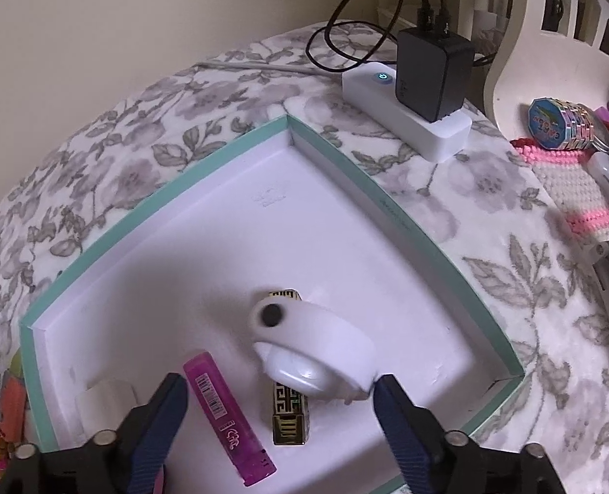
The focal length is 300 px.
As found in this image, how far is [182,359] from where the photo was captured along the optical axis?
6.50 inches

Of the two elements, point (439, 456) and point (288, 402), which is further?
point (288, 402)

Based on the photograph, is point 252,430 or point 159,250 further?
point 159,250

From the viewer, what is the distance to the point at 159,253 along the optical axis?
0.669ft

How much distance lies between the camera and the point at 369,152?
0.224 metres

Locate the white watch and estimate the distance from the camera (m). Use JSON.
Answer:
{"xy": [312, 348], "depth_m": 0.101}

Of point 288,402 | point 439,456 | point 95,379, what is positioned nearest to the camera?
point 439,456

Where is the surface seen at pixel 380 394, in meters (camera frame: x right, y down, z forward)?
(0.028, 0.052, 0.096)

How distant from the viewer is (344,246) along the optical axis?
0.186 metres

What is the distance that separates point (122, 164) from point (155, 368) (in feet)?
0.725

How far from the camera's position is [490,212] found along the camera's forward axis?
0.616 ft

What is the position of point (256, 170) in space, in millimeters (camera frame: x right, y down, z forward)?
(-36, -60, 226)

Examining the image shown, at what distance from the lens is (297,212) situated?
20.3 centimetres

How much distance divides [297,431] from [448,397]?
8.4 cm

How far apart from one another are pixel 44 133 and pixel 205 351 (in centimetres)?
46.8

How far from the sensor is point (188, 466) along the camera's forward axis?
0.132m

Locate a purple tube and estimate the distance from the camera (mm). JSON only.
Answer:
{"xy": [228, 426], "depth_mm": 133}

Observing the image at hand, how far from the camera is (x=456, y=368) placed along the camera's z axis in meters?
0.143

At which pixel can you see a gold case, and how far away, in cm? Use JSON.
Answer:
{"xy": [290, 421], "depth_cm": 12.3}

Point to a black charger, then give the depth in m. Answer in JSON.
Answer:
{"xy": [419, 94], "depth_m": 0.185}

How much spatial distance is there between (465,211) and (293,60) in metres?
0.261
